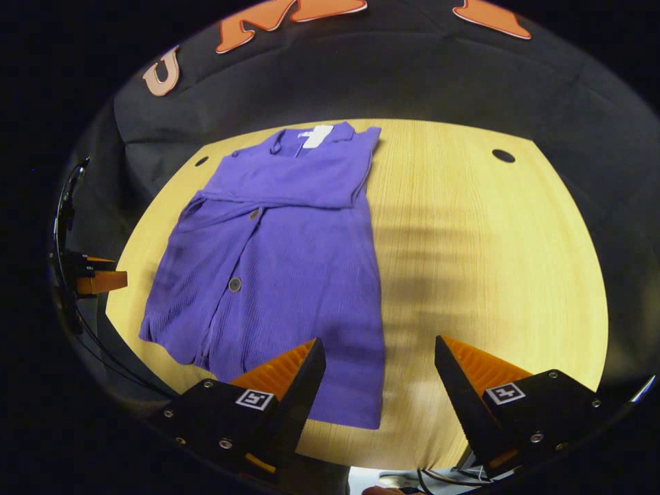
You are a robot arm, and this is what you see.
| farther from lens, the surface at x=473, y=191 or the surface at x=501, y=220 | the surface at x=473, y=191 |
| distance camera to the surface at x=539, y=311 | 16.2 cm |
| real distance the surface at x=539, y=311 to the surface at x=295, y=283 | 29.5 cm |
| lens-to-surface at x=481, y=245 distance | 23.2 cm |
